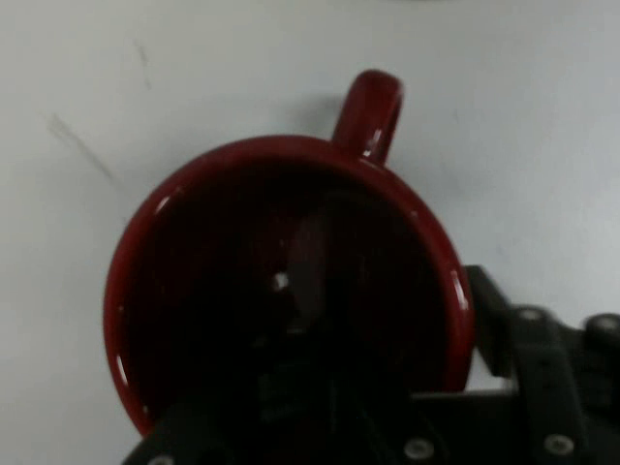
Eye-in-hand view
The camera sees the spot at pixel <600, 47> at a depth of 21.4 centimetres.
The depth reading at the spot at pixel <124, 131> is 23.9 centimetres.
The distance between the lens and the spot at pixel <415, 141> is 22.7 centimetres.
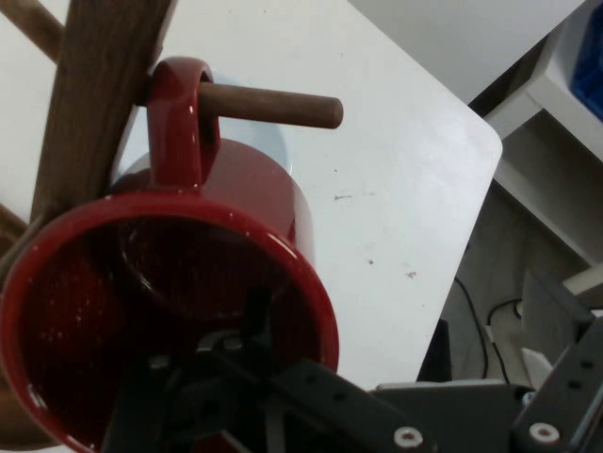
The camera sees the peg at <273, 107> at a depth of 17.1 centimetres.
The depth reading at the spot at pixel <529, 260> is 174.4 centimetres.
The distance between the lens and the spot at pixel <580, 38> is 130.0 centimetres.
